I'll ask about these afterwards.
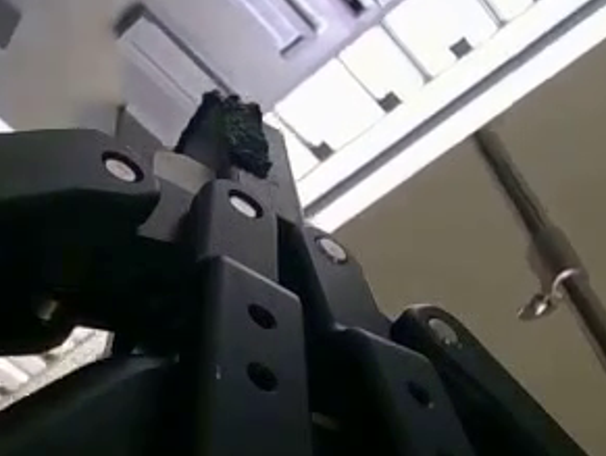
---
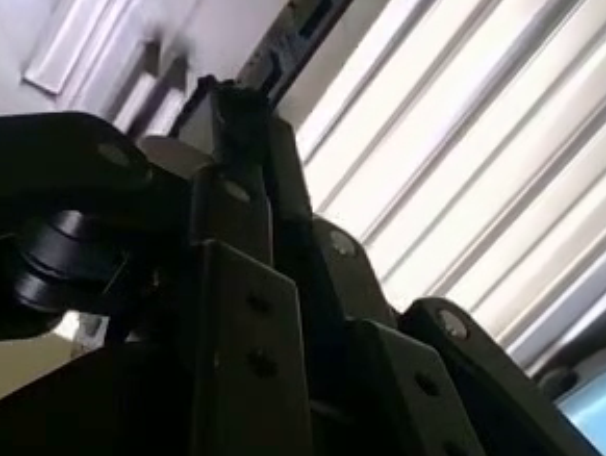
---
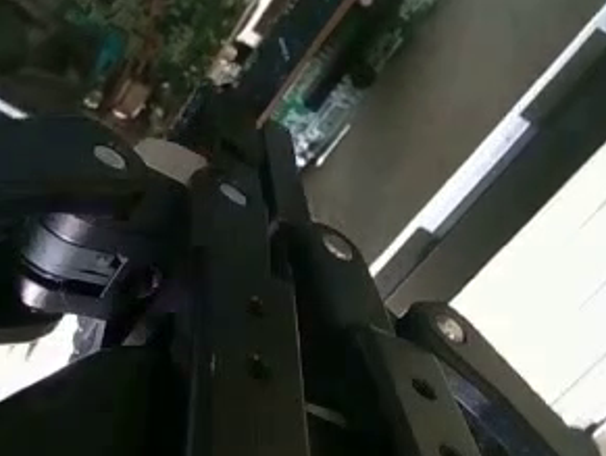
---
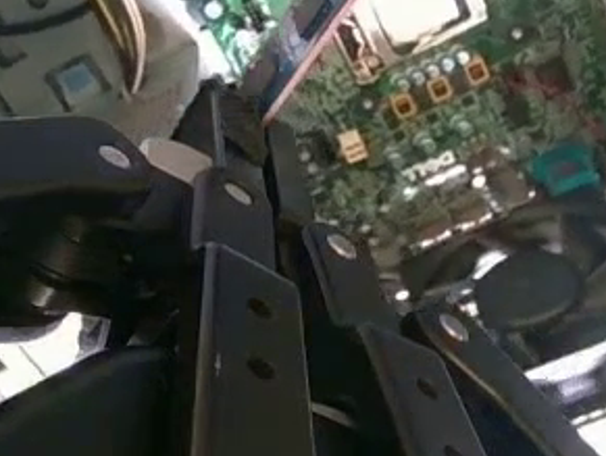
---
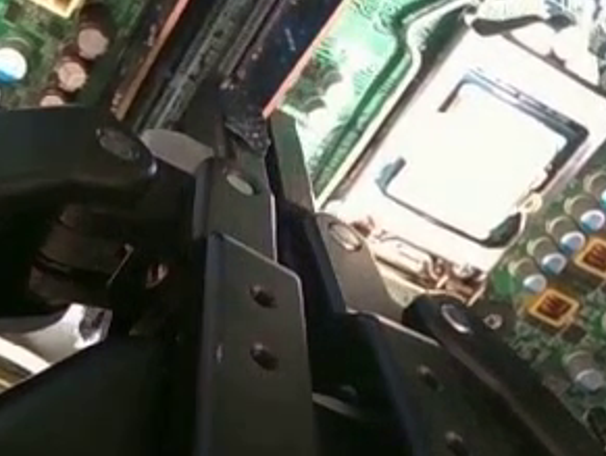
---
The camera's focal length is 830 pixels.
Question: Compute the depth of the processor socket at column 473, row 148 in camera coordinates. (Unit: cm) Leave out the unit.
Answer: 20.0

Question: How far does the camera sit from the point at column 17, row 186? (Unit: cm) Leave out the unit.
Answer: 9.3

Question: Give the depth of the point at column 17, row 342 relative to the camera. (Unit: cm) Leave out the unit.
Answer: 22.7

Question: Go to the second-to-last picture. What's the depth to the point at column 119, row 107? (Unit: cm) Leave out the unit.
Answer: 36.5

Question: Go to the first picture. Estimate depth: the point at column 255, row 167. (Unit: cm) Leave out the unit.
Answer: 13.9

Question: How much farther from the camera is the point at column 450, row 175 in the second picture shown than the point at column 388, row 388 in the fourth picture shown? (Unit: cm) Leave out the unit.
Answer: 21.6

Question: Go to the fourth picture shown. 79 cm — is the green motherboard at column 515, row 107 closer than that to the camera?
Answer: Yep

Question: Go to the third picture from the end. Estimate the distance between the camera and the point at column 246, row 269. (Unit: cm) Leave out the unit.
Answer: 10.0

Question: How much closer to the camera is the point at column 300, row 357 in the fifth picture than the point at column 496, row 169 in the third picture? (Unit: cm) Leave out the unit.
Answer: 16.5

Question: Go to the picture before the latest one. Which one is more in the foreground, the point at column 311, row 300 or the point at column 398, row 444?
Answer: point at column 398, row 444

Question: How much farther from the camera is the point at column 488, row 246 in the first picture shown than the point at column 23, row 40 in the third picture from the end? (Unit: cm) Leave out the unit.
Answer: 117.5

